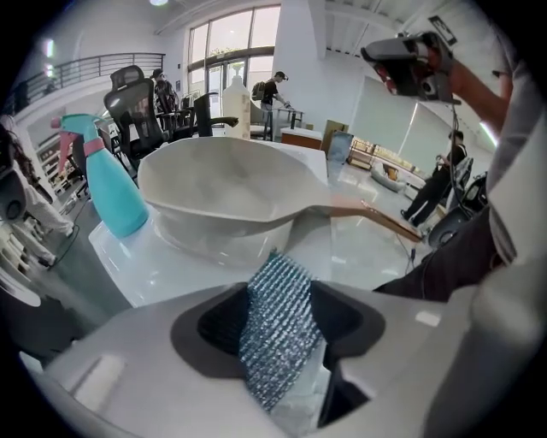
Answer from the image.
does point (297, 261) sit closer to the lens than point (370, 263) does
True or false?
True.
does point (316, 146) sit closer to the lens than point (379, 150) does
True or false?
True.
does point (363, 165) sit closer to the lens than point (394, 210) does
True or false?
False.
